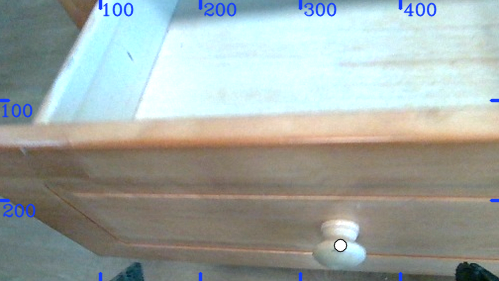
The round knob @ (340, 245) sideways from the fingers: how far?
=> 0.026 metres to the right
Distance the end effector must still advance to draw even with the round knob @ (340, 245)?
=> about 0.064 metres
